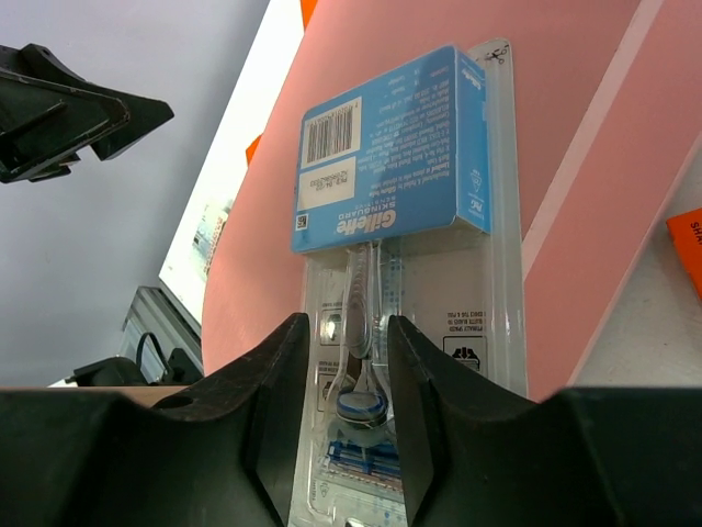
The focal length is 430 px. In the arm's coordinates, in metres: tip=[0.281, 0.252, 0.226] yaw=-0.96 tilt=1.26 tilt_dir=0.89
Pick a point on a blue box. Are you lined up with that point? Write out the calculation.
Blue box: at (393, 161)
Spot straight below the gripper: (371, 322)
Error right in the image ≈ 0.017 m
Error up in the image ≈ 0.058 m
Image right, in the arm's axes = (cos(yaw), sin(yaw)) = (cos(-0.96), sin(-0.96)) = (0.574, -0.819)
Image up, in the arm's axes = (-sin(yaw), cos(yaw)) = (0.819, 0.574)
Move = error right × image right + error up × image up = 0.017 × (0.574, -0.819) + 0.058 × (0.819, 0.574) = (0.057, 0.019) m
Target = tip + move = (0.281, 0.252) + (0.057, 0.019) = (0.338, 0.271) m
Length of the move = √(0.057² + 0.019²) = 0.060 m
Lined up (within 0.02 m)? 0.060 ≥ 0.02, so no
